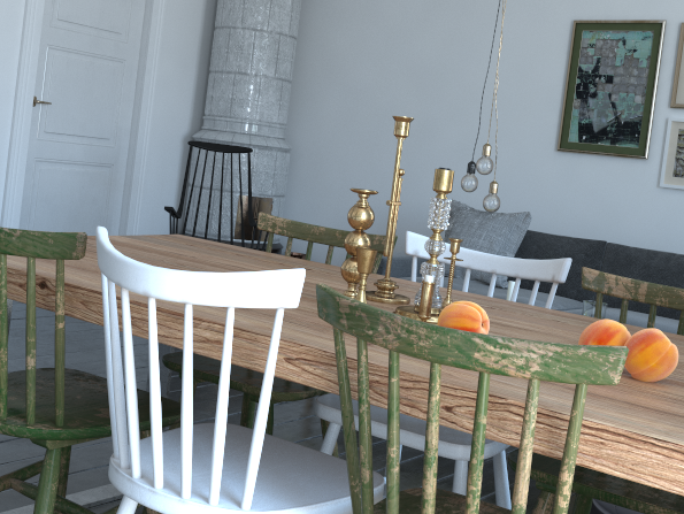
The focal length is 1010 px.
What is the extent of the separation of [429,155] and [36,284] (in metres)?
5.09

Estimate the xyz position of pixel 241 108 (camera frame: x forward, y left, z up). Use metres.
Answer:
(6.99, 0.70, 1.04)

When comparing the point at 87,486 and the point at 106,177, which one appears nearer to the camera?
the point at 87,486

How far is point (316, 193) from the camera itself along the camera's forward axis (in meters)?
7.36

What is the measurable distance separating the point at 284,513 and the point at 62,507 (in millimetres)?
678

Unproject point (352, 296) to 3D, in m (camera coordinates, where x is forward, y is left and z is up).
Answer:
(2.02, -0.02, -0.08)

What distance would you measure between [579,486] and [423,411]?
69 centimetres

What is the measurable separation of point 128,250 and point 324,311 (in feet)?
3.96

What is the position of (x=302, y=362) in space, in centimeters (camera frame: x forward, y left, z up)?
(160, 6, -16)

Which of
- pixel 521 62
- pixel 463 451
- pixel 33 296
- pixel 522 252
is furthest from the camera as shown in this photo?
pixel 521 62

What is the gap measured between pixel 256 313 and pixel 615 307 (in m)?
4.21

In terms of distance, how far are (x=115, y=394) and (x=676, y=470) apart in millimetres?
908

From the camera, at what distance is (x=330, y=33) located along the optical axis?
727cm

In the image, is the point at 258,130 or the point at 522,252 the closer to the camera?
the point at 522,252

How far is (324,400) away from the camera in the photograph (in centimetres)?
242

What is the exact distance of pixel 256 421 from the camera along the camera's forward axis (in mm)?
1595

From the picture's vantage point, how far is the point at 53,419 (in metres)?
1.97

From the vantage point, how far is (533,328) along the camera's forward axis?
7.01ft

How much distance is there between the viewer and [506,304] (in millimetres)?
2442

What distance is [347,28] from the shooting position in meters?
7.19

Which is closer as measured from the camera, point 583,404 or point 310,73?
point 583,404

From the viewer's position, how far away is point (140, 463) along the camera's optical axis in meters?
1.71

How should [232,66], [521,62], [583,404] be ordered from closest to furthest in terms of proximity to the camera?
[583,404] < [521,62] < [232,66]
